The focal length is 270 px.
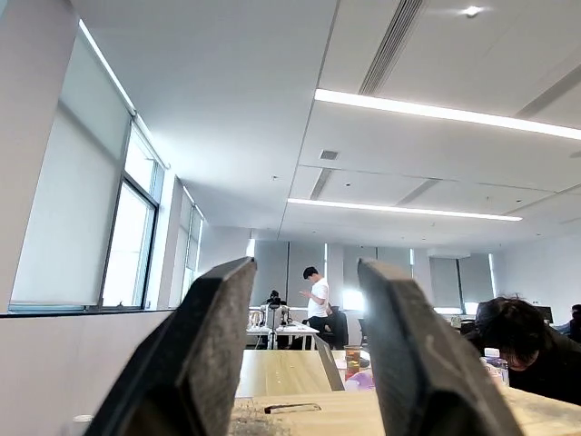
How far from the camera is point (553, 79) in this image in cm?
156.8

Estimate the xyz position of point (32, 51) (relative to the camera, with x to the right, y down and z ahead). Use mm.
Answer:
(-1083, -759, 1086)

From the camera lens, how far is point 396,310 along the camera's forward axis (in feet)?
0.21

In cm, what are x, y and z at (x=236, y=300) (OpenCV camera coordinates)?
(-1.8, 1.8, 7.9)

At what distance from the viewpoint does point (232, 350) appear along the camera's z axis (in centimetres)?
7.6

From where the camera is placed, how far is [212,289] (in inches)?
2.74

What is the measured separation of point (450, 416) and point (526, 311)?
3.732 feet

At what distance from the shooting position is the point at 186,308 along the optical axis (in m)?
0.07

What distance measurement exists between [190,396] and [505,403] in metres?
0.06

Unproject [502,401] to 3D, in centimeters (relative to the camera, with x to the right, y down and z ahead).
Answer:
(3.5, 2.8, 4.7)

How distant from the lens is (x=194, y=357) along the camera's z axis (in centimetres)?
5.9

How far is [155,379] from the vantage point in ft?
0.18

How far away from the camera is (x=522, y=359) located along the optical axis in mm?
874

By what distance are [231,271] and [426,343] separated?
51 millimetres

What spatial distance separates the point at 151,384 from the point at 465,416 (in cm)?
5.8

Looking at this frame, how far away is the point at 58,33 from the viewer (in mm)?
1210
